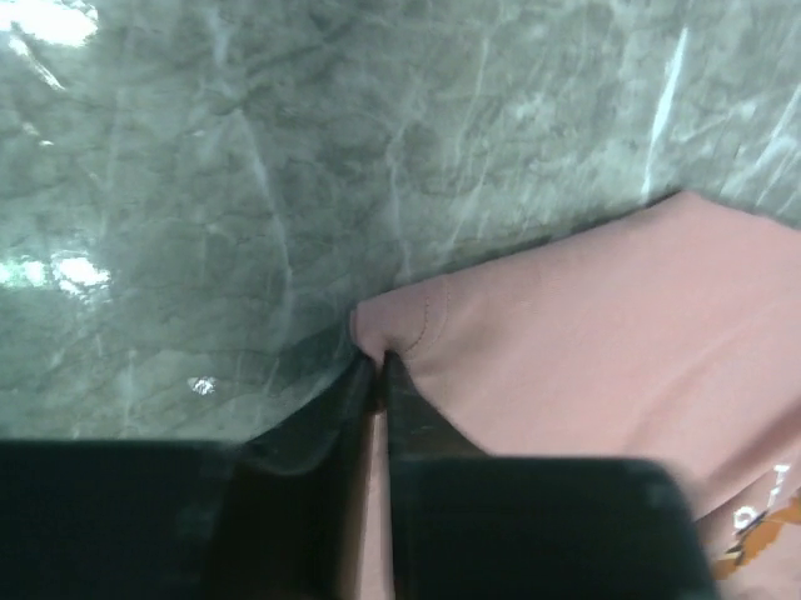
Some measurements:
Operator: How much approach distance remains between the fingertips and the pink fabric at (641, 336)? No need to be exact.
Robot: 3 cm along the approach axis.
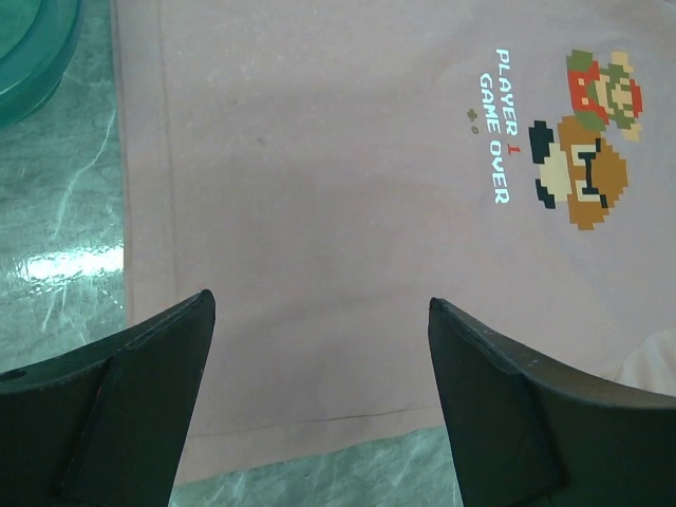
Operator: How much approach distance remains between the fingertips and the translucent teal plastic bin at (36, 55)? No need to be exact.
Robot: 11 cm along the approach axis.
